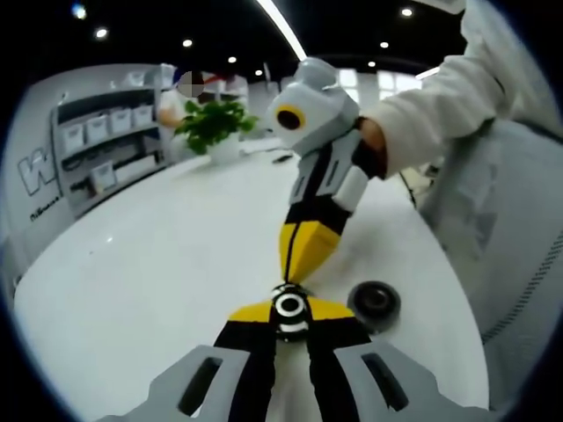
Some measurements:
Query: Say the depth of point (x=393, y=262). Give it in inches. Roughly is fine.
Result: It's 7in away.
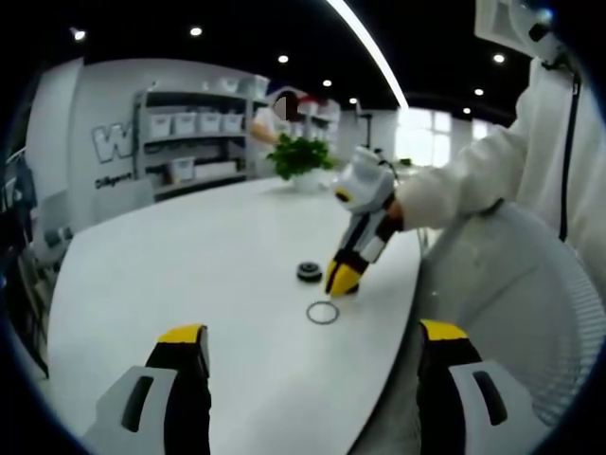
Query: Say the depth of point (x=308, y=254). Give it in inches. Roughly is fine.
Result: It's 17in away.
